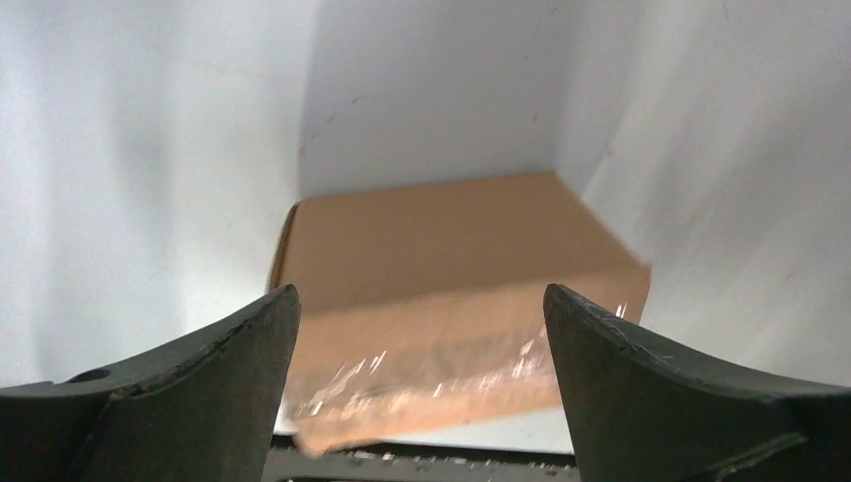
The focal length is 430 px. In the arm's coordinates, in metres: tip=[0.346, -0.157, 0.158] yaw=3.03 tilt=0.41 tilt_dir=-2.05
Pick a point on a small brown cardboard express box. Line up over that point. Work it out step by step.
Small brown cardboard express box: at (420, 266)
Going straight down, the gripper lands at: (387, 158)
Error right in the image ≈ 0.009 m
Error up in the image ≈ -0.025 m
Image right, in the arm's axes = (cos(yaw), sin(yaw)) = (cos(3.03), sin(3.03)) = (-0.994, 0.111)
Image up, in the arm's axes = (-sin(yaw), cos(yaw)) = (-0.111, -0.994)
Move = error right × image right + error up × image up = 0.009 × (-0.994, 0.111) + (-0.025) × (-0.111, -0.994) = (-0.006, 0.026) m
Target = tip + move = (0.346, -0.157) + (-0.006, 0.026) = (0.340, -0.131) m
Distance to move = √((-0.006)² + 0.026²) = 0.027 m
Lined up already (within 0.02 m)? 0.027 ≥ 0.02, so no
